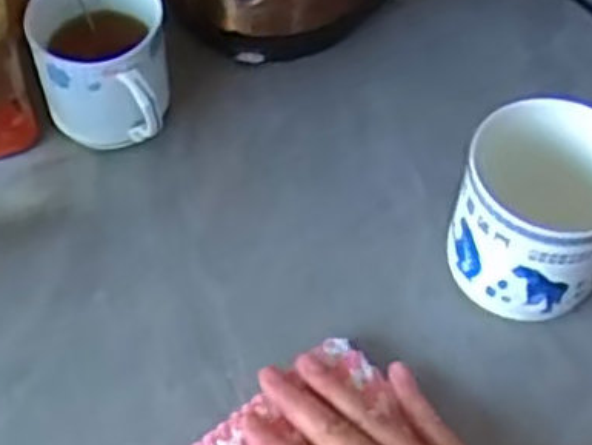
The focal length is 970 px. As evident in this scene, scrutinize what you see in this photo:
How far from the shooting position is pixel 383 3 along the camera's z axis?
2.189 ft

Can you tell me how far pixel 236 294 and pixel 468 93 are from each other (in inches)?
8.08

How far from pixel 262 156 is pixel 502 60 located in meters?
0.171

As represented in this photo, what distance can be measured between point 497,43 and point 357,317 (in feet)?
0.720

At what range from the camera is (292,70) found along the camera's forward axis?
650mm

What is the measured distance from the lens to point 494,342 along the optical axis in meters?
0.551

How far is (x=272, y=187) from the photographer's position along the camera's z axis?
0.602 meters

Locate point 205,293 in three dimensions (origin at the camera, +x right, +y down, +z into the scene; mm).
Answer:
(-52, 41, 560)

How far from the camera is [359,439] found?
48.3 centimetres

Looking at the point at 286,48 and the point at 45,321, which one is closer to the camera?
the point at 45,321

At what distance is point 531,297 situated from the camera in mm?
520

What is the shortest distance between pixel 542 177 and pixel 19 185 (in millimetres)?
309

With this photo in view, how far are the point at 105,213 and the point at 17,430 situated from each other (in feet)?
0.463

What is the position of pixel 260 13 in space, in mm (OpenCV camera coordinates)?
(-22, -132, 607)

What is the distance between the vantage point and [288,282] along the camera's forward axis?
0.571 metres

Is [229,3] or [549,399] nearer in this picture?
[549,399]

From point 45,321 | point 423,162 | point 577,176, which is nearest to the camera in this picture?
point 577,176

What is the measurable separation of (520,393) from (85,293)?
0.810ft

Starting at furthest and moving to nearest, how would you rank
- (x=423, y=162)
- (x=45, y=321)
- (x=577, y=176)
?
1. (x=423, y=162)
2. (x=45, y=321)
3. (x=577, y=176)

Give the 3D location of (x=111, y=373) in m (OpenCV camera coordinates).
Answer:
(-0.101, 0.083, 0.530)

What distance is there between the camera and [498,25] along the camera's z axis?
0.661 m

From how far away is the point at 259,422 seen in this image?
50.6 cm

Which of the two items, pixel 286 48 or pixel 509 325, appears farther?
pixel 286 48
